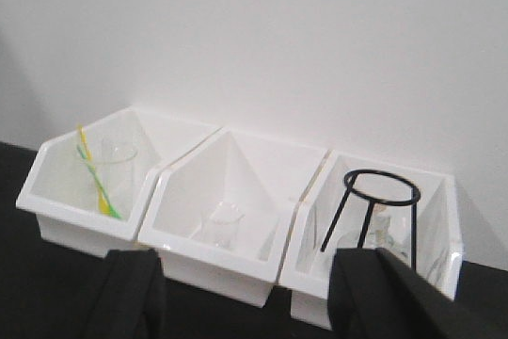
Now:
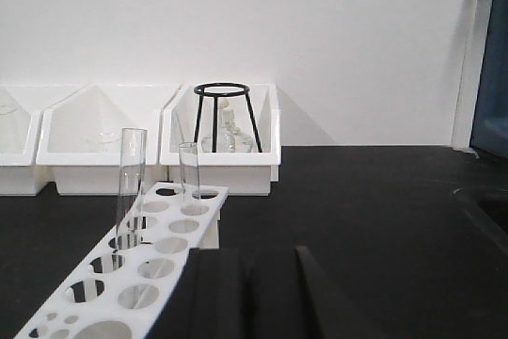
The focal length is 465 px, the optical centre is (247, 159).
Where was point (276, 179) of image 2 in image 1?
hidden
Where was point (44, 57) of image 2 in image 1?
[181, 90]
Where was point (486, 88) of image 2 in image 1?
out of view
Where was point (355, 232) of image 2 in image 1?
out of view
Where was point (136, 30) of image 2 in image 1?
[288, 78]
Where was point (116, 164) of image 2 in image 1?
[224, 266]
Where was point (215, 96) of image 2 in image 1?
[372, 201]
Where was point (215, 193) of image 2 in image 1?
out of view
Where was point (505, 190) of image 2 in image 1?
out of view
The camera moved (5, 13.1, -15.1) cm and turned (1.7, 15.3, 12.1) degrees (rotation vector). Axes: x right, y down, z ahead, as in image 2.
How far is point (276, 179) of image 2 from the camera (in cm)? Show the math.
Same point in image 1: hidden, so can't triangulate
Depth by eye ≈ 67.9 cm
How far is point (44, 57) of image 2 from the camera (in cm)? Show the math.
Same point in image 1: (181, 90)
Lens distortion: small
Without the rotation = (181, 90) rotated by (-1.7, -15.3, -12.1) degrees = (34, 129)
Shift in y = 129 − 57 = 72 px
Pixels from centre = 129 − 159 = -30 px
Depth = (focal length × move down − pixels from centre × move ahead) ÷ shift = (465 × 13.1 − (-30) × (-15.1)) ÷ 72 = (6091.5 − 453) ÷ 72 = 5638.5 ÷ 72 = 78.3 cm
